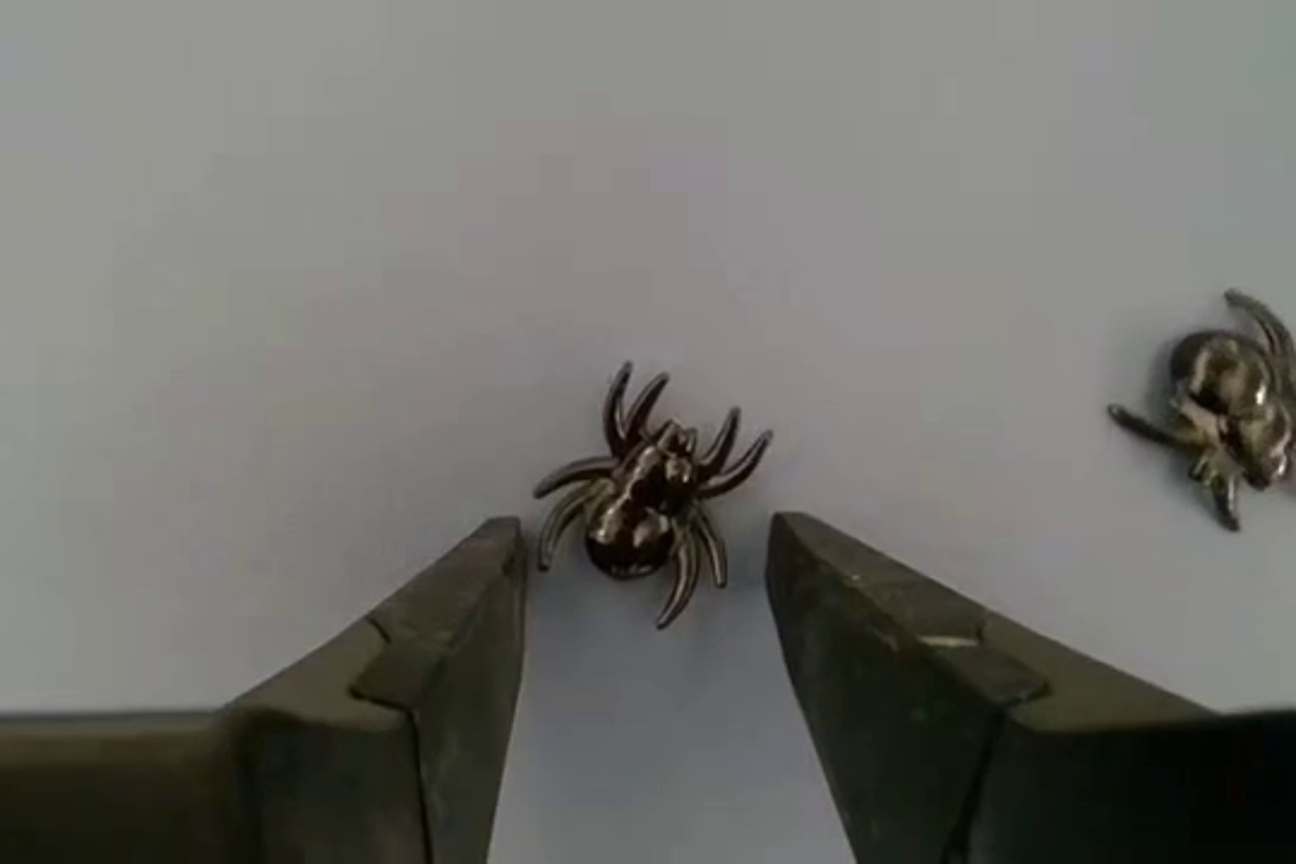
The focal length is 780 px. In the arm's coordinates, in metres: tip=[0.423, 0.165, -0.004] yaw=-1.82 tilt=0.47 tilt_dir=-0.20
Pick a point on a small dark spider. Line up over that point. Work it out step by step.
Small dark spider: at (644, 502)
Spot straight below the gripper: (647, 563)
Error right in the image: about -0.001 m
Error up in the image: about 0.008 m
Image right, in the arm's axes = (cos(yaw), sin(yaw)) = (cos(-1.82), sin(-1.82)) = (-0.247, -0.969)
Image up, in the arm's axes = (-sin(yaw), cos(yaw)) = (0.969, -0.247)
Move = error right * image right + error up * image up = -0.001 * (-0.247, -0.969) + 0.008 * (0.969, -0.247) = (0.008, -0.001) m
New position = tip + move = (0.423, 0.165) + (0.008, -0.001) = (0.431, 0.164) m
Distance to move = sqrt(0.008^2 + (-0.001)^2) = 0.008 m
Lined up to begin with (within 0.02 m)? 0.008 < 0.02, so yes
